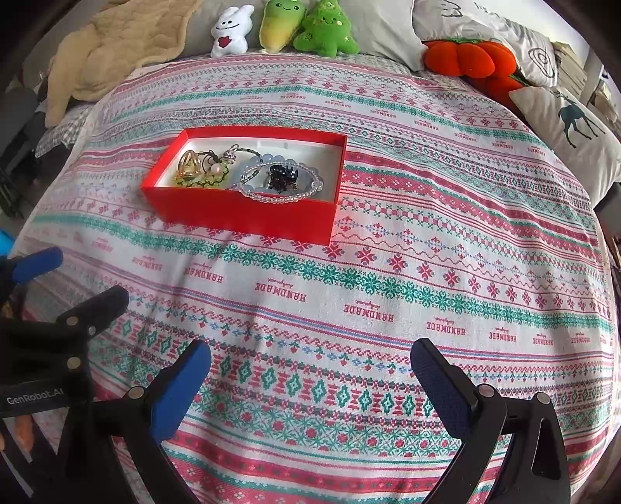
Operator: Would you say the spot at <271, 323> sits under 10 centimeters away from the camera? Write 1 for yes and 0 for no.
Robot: 0
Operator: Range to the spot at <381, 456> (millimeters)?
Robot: approximately 128 millimeters
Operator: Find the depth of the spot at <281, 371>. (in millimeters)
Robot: approximately 161 millimeters
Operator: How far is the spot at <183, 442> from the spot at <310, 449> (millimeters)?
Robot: approximately 96 millimeters
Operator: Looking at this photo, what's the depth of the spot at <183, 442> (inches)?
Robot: approximately 5.0 inches
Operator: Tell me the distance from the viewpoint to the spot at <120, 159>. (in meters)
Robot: approximately 0.245 meters
